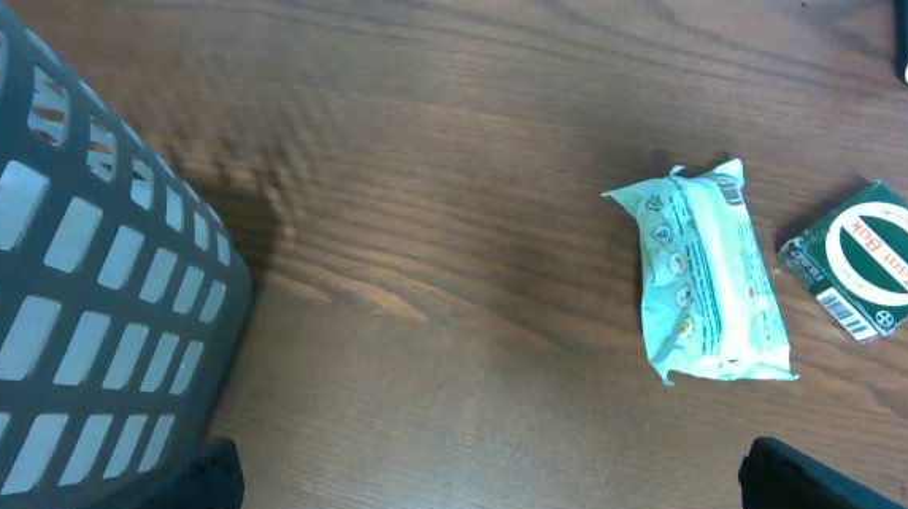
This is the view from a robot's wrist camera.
With respect to the gripper tips, the lateral displacement of the pale green packet at [715, 335] is 10.9cm right.
To bring the tool in line with the small green box at [873, 260], nudge it right.
Along where the gripper points, the separation between its tips and the pale green packet at [715, 335] is 14.1cm.
The remaining forward travel before the fingers are even with the small green box at [873, 260] is 16.9cm.
